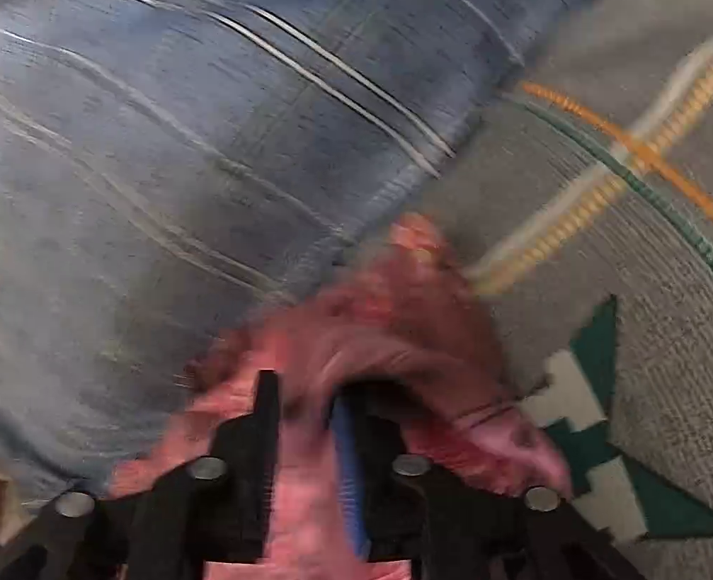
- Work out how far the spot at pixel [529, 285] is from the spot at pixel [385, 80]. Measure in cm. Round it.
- About 14 centimetres.
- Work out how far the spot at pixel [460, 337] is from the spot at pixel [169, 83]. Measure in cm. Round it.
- About 22 centimetres.
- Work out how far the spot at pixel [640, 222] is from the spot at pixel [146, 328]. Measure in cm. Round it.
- About 37 centimetres.
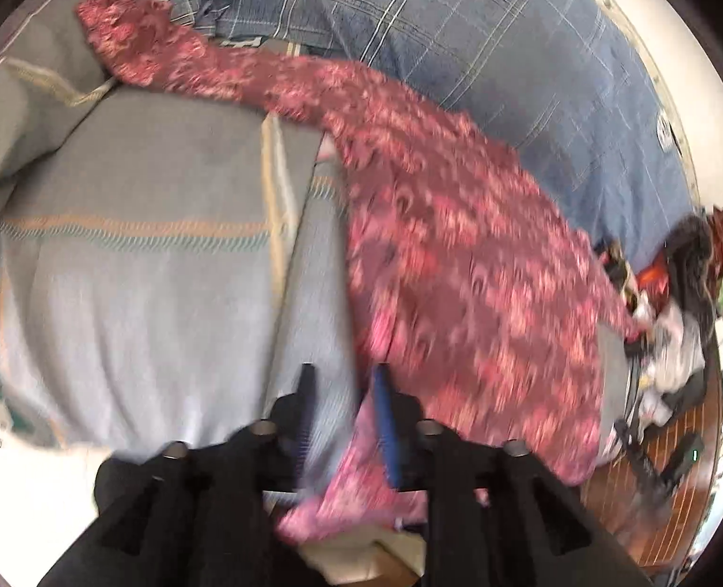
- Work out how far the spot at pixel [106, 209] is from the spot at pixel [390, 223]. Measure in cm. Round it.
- About 19 centimetres.
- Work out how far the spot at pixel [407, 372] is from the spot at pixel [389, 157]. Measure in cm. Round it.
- About 16 centimetres.
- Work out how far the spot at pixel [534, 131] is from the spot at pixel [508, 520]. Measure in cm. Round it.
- About 55 centimetres.
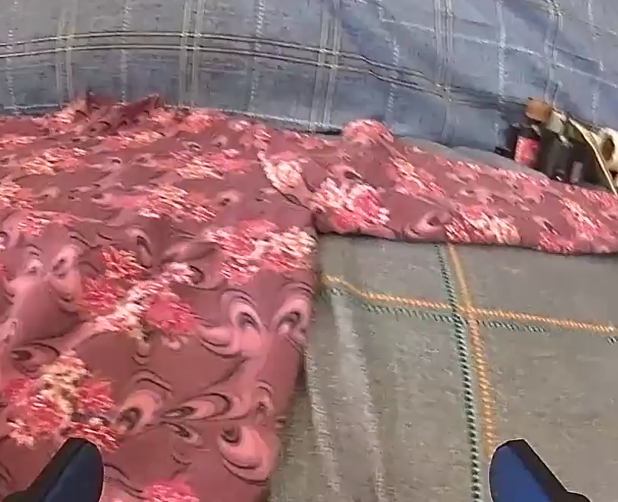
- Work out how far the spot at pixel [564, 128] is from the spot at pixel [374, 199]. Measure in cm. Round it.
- About 33 centimetres.
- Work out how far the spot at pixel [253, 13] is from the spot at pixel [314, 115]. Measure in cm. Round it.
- About 14 centimetres.
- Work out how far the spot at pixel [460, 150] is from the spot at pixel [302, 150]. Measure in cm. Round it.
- About 22 centimetres.
